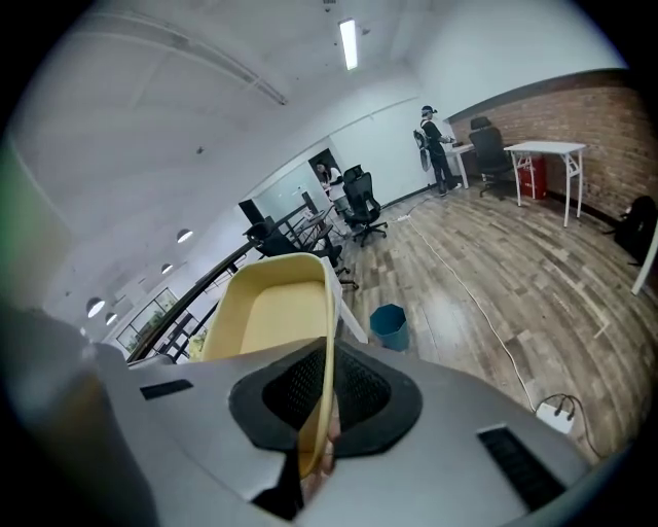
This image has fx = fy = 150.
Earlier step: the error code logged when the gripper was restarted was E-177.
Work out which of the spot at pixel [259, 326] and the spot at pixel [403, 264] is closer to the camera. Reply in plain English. The spot at pixel [259, 326] is in front.
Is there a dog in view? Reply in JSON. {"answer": "no"}
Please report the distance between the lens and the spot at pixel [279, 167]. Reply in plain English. Maybe 11.2 feet.
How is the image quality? Slightly soft, with fisheye distortion
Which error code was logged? E-177
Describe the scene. A fisheye view shows a bright, open office with a wood-look floor, white walls and a brick section on the right. A yellow tray is held at the gripper in the foreground, with a blue bin on the floor beyond it. Black office chairs, white tables and a person standing by the far wall are in the background.
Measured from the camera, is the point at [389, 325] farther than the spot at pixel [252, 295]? yes
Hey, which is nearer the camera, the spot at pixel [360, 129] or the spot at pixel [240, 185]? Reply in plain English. It's the spot at pixel [360, 129].
